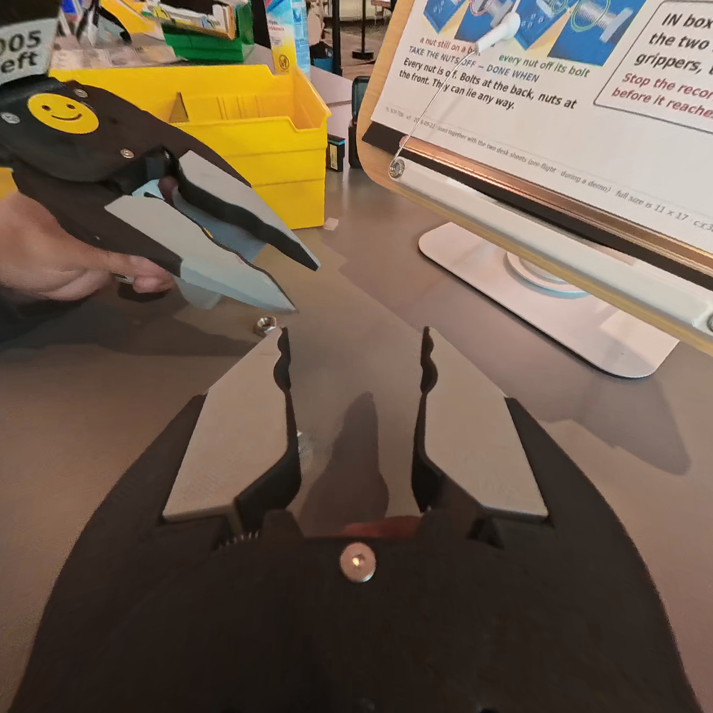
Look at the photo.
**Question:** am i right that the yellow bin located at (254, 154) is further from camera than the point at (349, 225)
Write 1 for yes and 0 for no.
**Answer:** 0

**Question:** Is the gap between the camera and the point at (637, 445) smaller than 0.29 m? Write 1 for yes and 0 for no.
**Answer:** 1

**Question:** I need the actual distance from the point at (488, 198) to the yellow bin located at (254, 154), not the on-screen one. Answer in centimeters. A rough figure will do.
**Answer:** 20 cm

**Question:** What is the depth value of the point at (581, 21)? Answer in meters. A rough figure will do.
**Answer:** 0.15 m

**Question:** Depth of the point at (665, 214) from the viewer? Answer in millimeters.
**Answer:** 141 mm

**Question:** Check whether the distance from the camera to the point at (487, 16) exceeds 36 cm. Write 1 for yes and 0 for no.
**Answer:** 0

